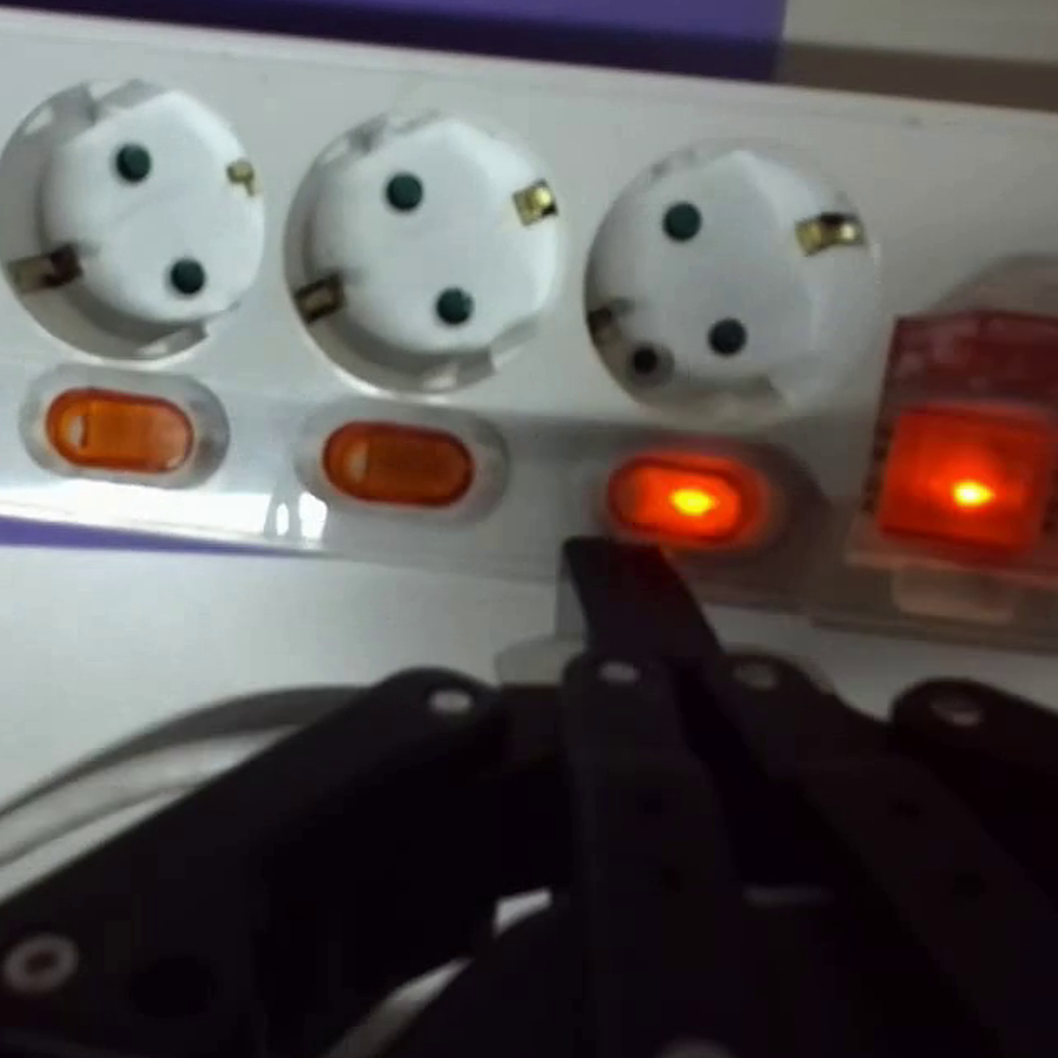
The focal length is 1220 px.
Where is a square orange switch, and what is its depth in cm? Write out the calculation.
Pixel: (974, 451)
Endpoints: (885, 461), (1052, 488)
Size in pixels = sqrt((1052 - 885)^2 + (488 - 461)^2) = 169 px
True size: about 2.3 cm
Depth = focal length * true size / size in pixels = 1220 * 2.3 / 169 = 16.6 cm
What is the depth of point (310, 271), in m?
0.180
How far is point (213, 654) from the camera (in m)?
0.230
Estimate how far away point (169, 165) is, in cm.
18.5
